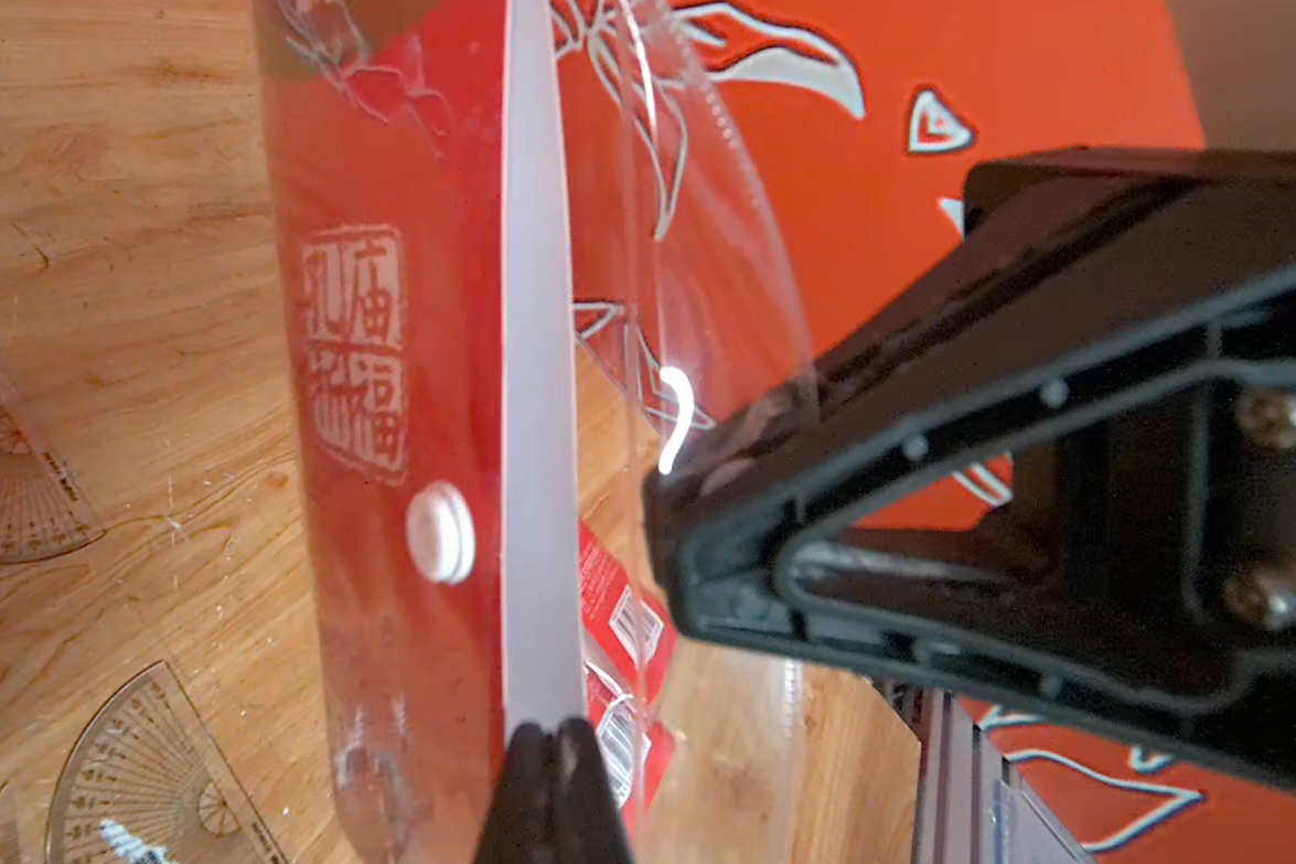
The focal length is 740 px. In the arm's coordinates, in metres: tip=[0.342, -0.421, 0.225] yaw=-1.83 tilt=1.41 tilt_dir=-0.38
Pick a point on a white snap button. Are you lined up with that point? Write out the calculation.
White snap button: at (439, 532)
Spot straight below the gripper: below the picture
Offset right in the picture ~ -0.020 m
Offset up in the picture ~ 0.023 m
Picture right, in the arm's axes = (cos(yaw), sin(yaw)) = (cos(-1.83), sin(-1.83)) = (-0.256, -0.967)
Picture up, in the arm's axes = (-sin(yaw), cos(yaw)) = (0.967, -0.256)
Move = offset right * picture right + offset up * picture up = -0.020 * (-0.256, -0.967) + 0.023 * (0.967, -0.256) = (0.027, 0.013) m
Goal = tip + move = (0.342, -0.421) + (0.027, 0.013) = (0.369, -0.408) m
Length of the move = sqrt(0.027**2 + 0.013**2) = 0.030 m
Lined up (within 0.02 m)? 0.030 >= 0.02, so no
